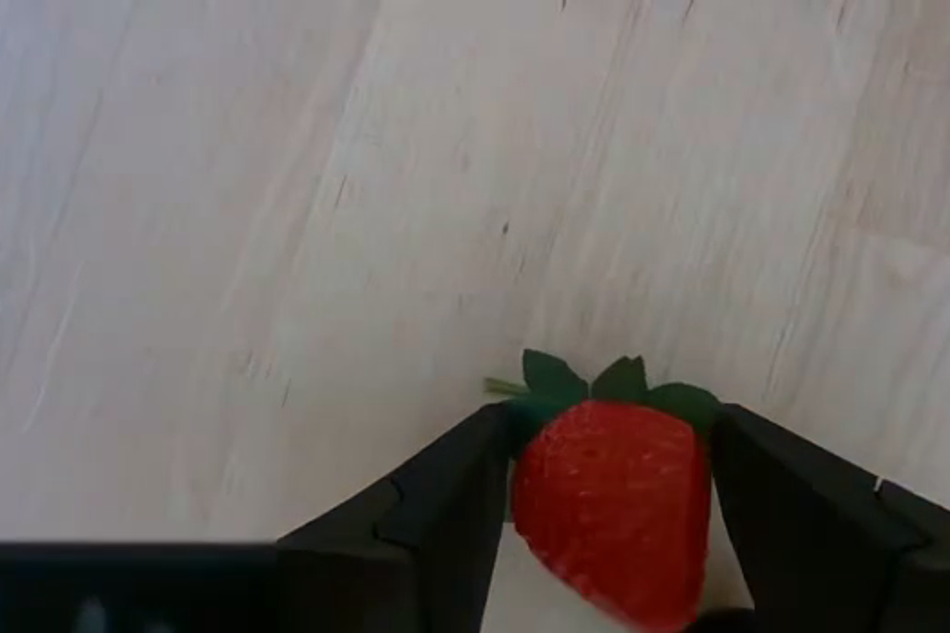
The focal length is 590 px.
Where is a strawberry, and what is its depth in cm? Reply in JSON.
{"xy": [612, 472], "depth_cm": 8.7}
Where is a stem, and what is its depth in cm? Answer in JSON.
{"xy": [498, 387], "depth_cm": 10.5}
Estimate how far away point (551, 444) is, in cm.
9.0
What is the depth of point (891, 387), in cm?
10.5
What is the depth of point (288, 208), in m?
0.106
